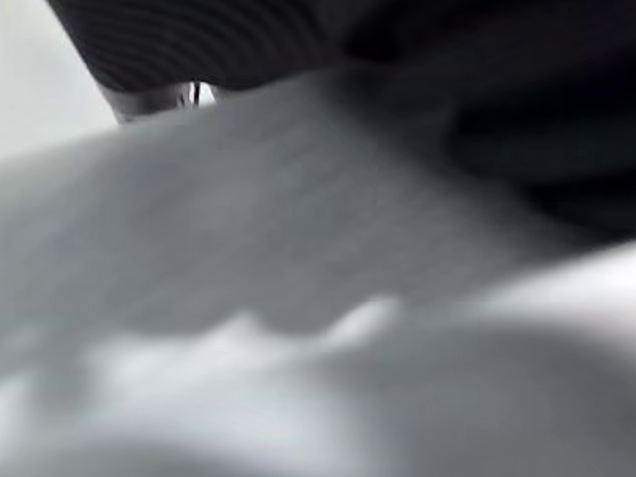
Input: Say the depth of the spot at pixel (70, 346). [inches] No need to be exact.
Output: 4 inches
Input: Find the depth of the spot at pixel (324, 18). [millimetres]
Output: 76 millimetres
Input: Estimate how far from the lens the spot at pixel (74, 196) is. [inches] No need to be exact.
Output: 4 inches
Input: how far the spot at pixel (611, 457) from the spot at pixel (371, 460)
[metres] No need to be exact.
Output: 0.03 metres
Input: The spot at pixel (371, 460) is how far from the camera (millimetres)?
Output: 74 millimetres
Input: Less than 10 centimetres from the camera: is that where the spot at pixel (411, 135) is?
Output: Yes
